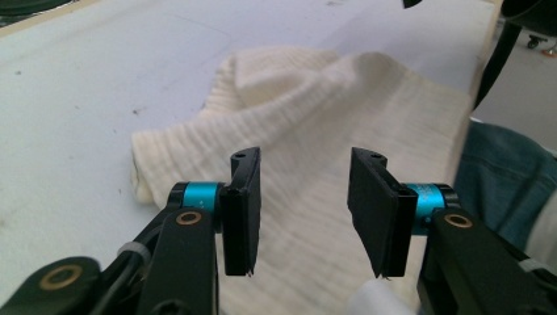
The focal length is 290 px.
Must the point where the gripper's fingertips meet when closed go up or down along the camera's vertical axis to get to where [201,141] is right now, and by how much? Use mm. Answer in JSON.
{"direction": "up", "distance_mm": 20}

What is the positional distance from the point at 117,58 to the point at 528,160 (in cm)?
48.0

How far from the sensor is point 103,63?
316 millimetres

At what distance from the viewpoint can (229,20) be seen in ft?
1.29

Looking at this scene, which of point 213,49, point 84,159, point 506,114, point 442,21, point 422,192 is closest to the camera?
point 422,192

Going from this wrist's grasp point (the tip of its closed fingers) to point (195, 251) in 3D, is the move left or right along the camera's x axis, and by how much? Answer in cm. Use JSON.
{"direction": "left", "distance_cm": 2.7}

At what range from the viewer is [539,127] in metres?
1.15

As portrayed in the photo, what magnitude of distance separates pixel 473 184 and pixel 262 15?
35.0cm

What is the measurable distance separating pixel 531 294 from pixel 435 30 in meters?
0.43

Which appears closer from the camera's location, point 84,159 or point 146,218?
point 146,218

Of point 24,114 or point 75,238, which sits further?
point 24,114

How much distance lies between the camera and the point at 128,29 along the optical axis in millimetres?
369

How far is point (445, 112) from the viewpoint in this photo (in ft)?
0.91

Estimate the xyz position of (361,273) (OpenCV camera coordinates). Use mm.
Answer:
(52, 72, 176)

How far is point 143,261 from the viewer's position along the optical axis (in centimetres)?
6.4

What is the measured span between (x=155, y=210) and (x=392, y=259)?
17.0 centimetres

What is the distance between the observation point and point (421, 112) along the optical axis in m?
0.28

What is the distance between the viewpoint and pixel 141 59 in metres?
0.32

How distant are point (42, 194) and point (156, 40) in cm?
22.9

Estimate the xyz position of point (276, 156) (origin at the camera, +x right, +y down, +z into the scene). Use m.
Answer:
(-0.002, -0.001, 0.234)

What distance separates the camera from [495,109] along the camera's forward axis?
122.1cm

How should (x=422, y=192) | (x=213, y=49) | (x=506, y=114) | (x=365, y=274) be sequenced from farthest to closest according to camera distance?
(x=506, y=114) > (x=213, y=49) > (x=365, y=274) > (x=422, y=192)

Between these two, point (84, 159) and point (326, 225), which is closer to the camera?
point (326, 225)

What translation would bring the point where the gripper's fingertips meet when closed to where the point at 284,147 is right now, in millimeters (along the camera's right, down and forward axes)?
(-5, -16, 127)

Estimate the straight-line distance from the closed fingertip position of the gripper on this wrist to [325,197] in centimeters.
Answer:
10.3

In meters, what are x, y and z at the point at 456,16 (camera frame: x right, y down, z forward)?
(0.263, -0.209, 0.418)

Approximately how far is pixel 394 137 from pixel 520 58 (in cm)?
178.7
